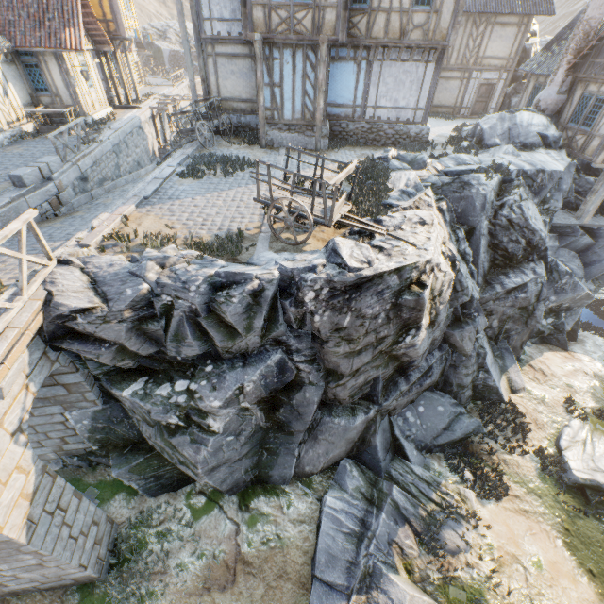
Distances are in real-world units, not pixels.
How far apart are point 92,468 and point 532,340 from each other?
66.2ft

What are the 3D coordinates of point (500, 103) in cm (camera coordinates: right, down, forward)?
(1499, -1499, 2278)

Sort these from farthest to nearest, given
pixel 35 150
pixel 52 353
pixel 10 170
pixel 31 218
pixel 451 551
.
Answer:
pixel 35 150 > pixel 10 170 > pixel 451 551 > pixel 52 353 > pixel 31 218

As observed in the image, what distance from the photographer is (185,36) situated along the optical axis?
14070 mm

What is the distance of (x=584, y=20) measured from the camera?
1433 cm

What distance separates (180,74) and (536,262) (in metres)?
43.2

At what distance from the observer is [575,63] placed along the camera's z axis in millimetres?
14953

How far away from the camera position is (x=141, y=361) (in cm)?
722

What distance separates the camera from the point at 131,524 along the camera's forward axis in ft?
26.4

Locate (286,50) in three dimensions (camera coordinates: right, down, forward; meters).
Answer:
(-0.64, -10.40, 12.48)

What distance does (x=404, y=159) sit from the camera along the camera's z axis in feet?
40.1

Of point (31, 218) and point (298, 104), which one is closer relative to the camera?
point (31, 218)

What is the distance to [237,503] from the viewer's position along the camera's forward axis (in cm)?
877

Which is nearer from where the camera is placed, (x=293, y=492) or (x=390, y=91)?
(x=293, y=492)

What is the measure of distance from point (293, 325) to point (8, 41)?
2037 centimetres

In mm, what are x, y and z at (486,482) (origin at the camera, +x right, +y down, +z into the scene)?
(6262, 6134, 10250)

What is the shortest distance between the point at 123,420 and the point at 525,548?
1215cm

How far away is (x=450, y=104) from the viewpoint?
2283 centimetres

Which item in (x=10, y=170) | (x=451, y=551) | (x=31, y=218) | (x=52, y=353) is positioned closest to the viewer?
(x=31, y=218)

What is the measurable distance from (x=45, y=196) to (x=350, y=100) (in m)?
13.4

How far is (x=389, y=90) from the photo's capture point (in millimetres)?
14273

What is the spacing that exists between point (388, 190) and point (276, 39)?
26.8 feet

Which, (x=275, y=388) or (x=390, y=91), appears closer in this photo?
(x=275, y=388)
